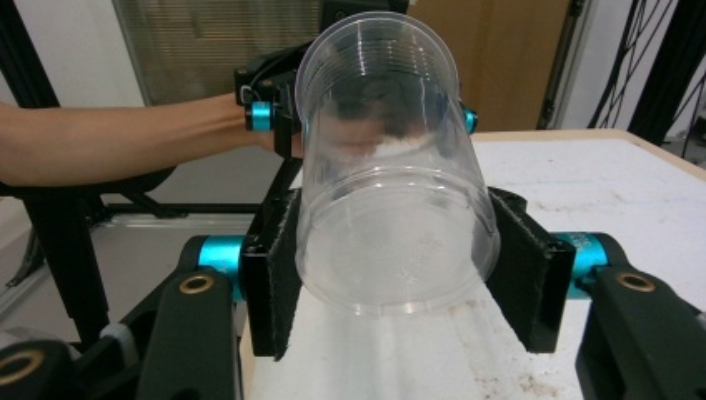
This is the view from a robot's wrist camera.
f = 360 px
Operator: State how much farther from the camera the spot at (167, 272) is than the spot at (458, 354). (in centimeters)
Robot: 94.1
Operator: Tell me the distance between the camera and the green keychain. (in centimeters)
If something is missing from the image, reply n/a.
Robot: n/a
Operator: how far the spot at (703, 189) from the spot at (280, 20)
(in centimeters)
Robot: 208.7
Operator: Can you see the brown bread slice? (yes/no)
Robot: no
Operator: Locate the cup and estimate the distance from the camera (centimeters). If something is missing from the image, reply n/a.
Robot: (392, 182), 8.2 cm
